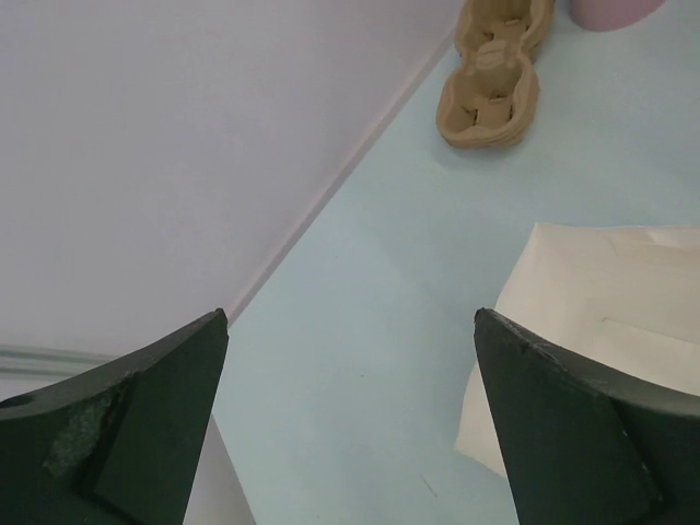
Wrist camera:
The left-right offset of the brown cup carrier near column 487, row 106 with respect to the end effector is 164 mm right.
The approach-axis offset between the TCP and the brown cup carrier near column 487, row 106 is 391 mm.
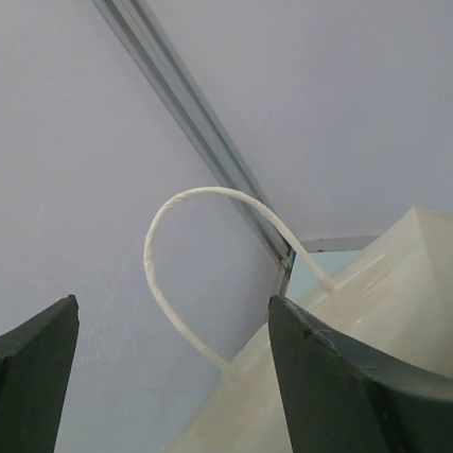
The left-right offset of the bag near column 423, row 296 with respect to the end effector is 154 mm right.
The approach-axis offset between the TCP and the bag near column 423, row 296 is 60 mm.
